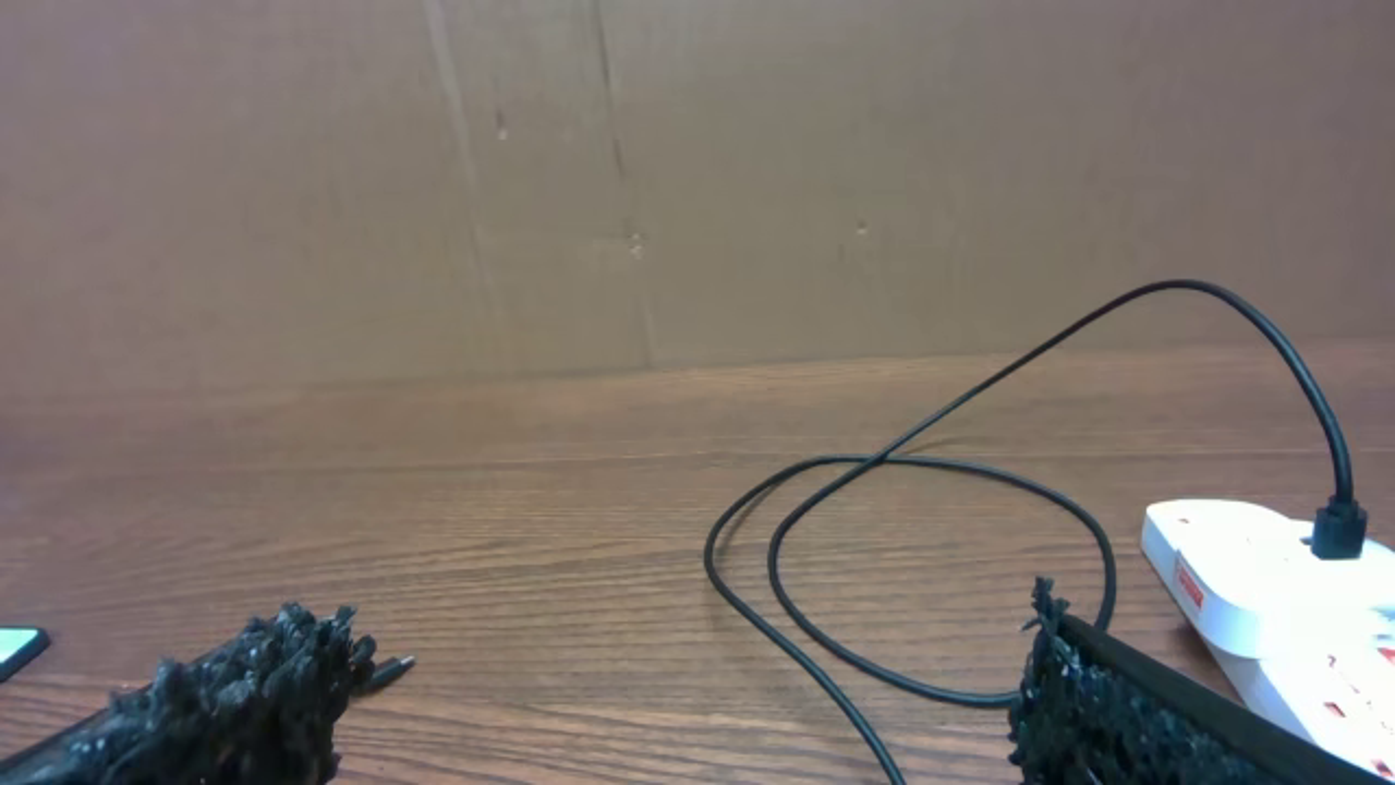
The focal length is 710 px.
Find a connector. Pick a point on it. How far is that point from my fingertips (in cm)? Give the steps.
Where the fingertips would meet: pixel (689, 649), depth ≈ 9.5 cm
Connector: pixel (1339, 526), depth ≈ 25.9 cm
Ahead = object depth - fingertip depth = 25.9 - 9.5 = 16.4 cm
Right of the fingertips ≈ 24.0 cm
Down from the fingertips ≈ 1.6 cm
Straight-line distance = √(ahead² + right² + down²) = √(16.4² + 24.0² + 1.6²) = 29.1 cm
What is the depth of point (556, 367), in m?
0.681
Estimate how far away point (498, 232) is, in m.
0.635
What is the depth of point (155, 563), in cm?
47.2
